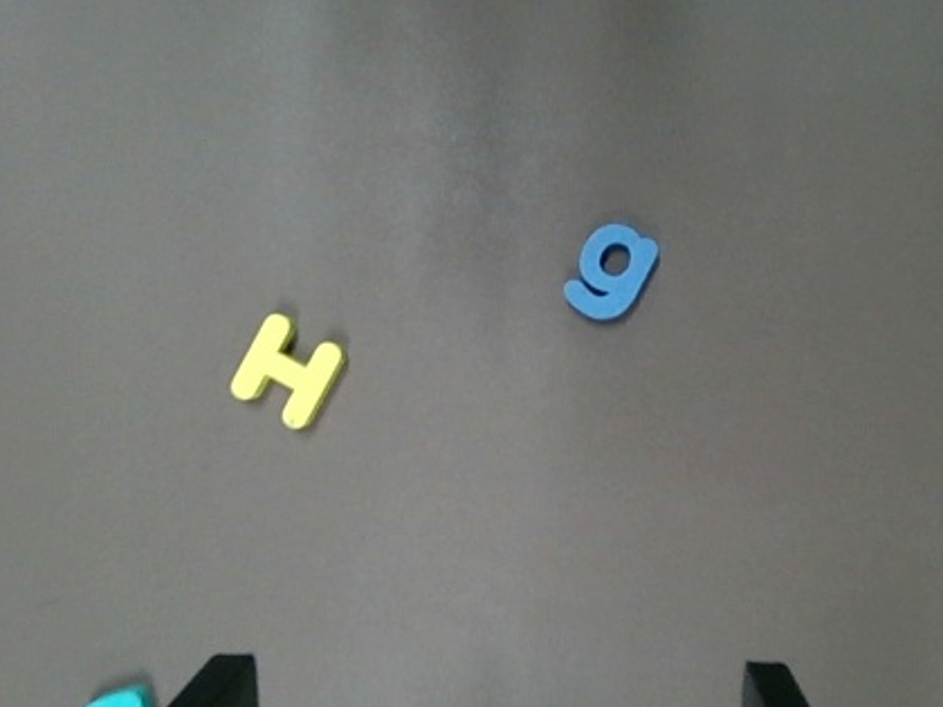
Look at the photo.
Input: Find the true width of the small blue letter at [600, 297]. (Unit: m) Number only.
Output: 0.024
